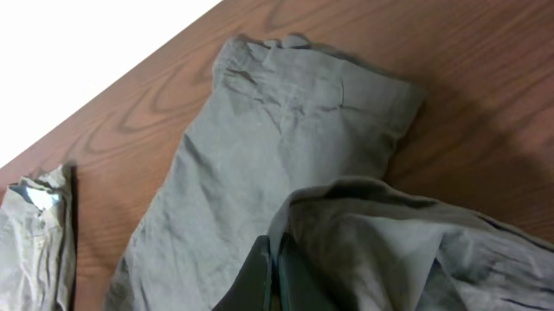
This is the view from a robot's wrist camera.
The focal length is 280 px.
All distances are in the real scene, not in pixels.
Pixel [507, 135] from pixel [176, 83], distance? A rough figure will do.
43 cm
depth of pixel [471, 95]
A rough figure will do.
Close to 26 cm.
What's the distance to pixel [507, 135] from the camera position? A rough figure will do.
About 24 cm from the camera.
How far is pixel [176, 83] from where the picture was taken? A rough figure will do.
Somewhere near 46 cm.
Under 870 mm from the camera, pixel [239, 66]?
yep
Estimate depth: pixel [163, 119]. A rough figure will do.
46 cm or so.
